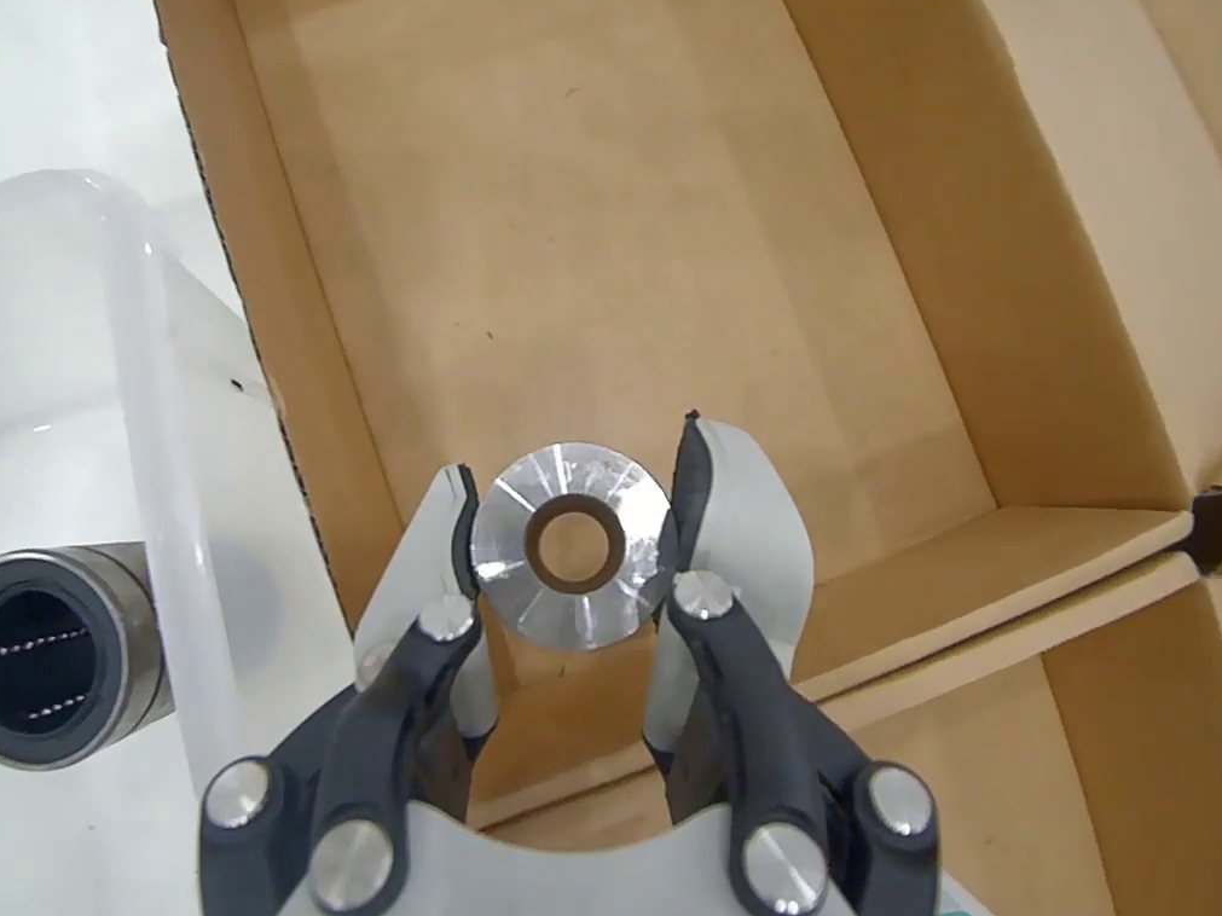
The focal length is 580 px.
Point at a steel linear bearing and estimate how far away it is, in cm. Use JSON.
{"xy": [47, 653], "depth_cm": 13.8}
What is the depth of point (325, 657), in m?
0.196
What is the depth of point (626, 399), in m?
0.203
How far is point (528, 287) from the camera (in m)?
0.205
